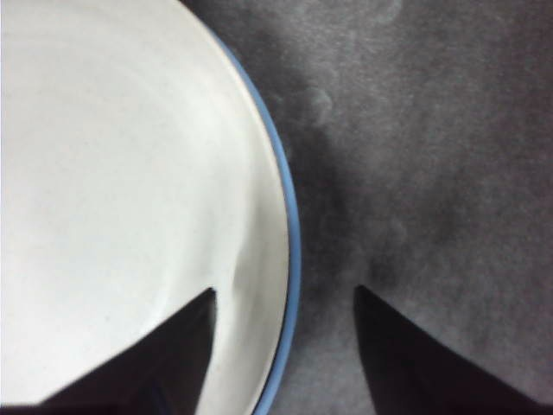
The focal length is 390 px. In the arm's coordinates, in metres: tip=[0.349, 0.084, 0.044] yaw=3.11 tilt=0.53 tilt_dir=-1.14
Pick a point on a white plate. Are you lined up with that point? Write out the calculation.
White plate: at (143, 190)
Where the gripper would land: (286, 299)
Error right in the image: about -0.057 m
Error up in the image: about 0.036 m
Image right, in the arm's axes = (cos(yaw), sin(yaw)) = (cos(3.11), sin(3.11)) = (-1.000, 0.032)
Image up, in the arm's axes = (-sin(yaw), cos(yaw)) = (-0.032, -1.000)
Move = error right * image right + error up * image up = -0.057 * (-1.000, 0.032) + 0.036 * (-0.032, -1.000) = (0.056, -0.038) m
Target = tip + move = (0.349, 0.084) + (0.056, -0.038) = (0.405, 0.046) m
Distance to move = sqrt(0.056^2 + (-0.038)^2) = 0.068 m
Lined up (within 0.02 m)? 0.068 >= 0.02, so no
